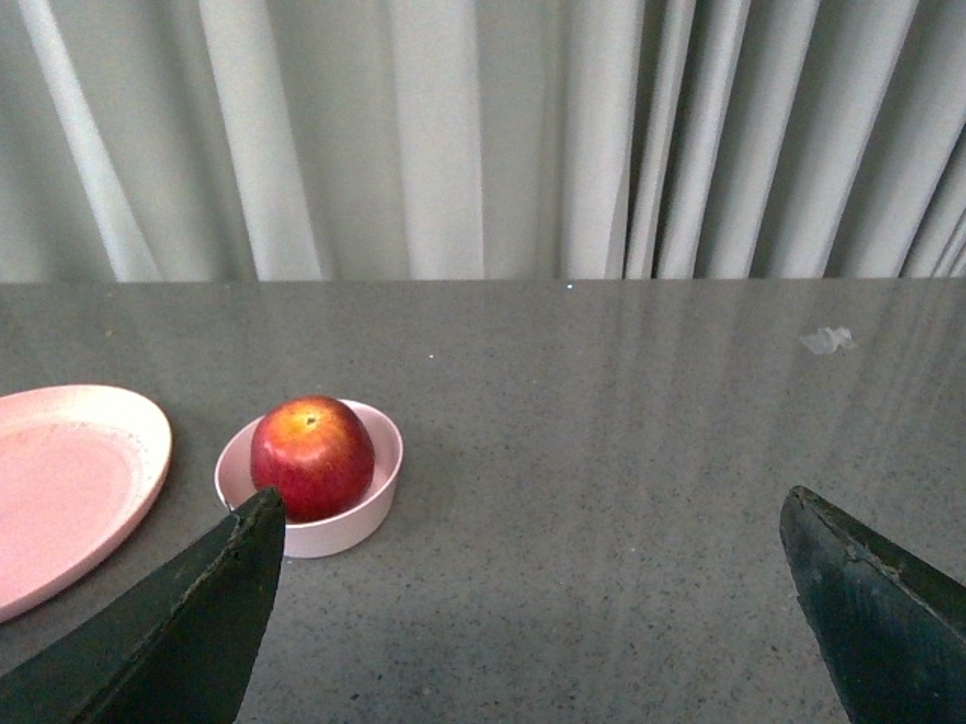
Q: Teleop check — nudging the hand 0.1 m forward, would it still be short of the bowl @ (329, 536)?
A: Yes.
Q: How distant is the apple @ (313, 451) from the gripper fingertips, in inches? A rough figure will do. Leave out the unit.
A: 11
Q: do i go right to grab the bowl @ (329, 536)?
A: No.
